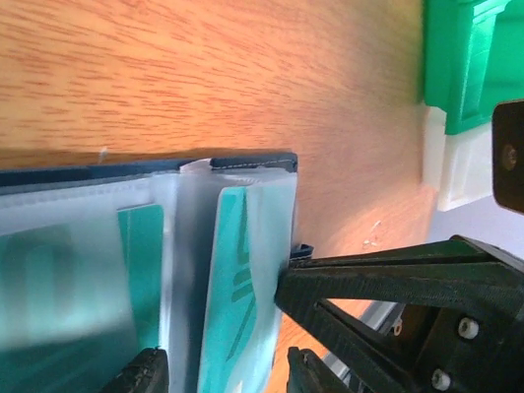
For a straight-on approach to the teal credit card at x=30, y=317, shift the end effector 34mm to the left and 30mm up.
